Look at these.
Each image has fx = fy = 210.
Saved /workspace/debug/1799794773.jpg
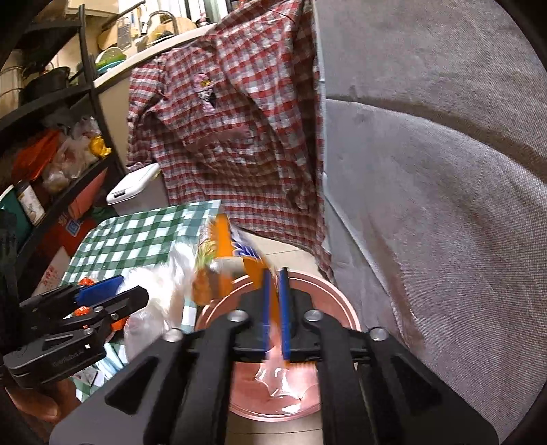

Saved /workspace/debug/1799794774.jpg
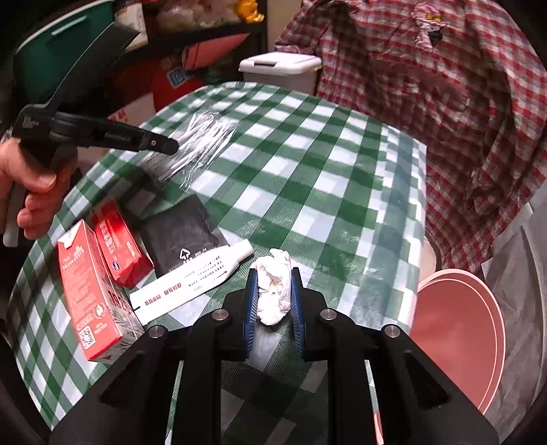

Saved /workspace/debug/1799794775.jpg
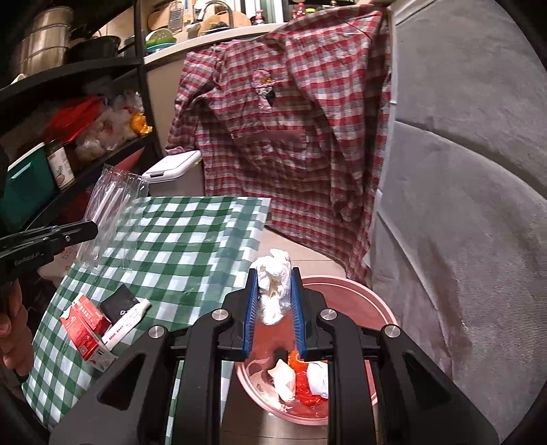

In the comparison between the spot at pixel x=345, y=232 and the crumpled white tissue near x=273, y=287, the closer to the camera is the crumpled white tissue near x=273, y=287.
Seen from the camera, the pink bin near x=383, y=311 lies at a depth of 11.3 in.
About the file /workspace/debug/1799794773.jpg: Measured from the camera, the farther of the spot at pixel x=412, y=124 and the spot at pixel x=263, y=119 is the spot at pixel x=263, y=119.
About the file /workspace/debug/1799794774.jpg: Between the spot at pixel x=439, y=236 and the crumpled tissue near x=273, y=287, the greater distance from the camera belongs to the spot at pixel x=439, y=236.
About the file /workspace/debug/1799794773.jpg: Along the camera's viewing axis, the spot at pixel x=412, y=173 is 5.3 in out.
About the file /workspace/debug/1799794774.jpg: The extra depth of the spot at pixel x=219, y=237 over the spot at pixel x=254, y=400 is 2.9 in.
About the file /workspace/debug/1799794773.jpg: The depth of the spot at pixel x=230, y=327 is 2.8 in.
